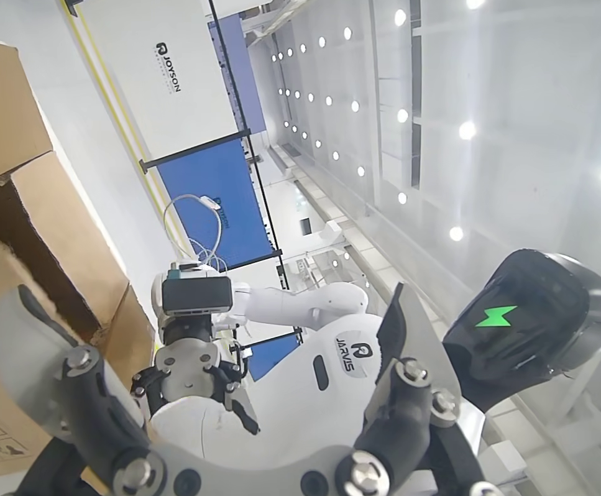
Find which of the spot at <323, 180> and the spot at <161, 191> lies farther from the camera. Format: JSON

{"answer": "spot at <323, 180>"}

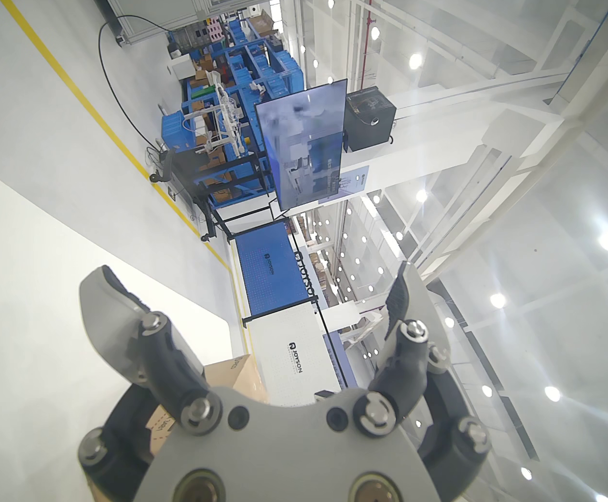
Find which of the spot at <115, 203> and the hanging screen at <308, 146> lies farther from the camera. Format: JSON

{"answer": "hanging screen at <308, 146>"}

